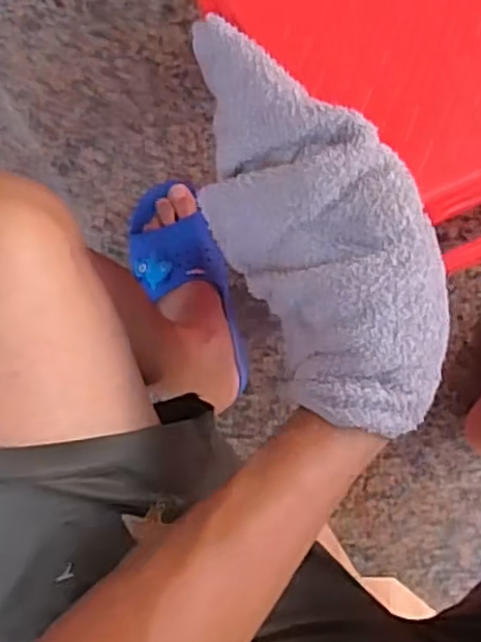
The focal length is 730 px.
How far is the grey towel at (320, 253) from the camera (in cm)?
39.1
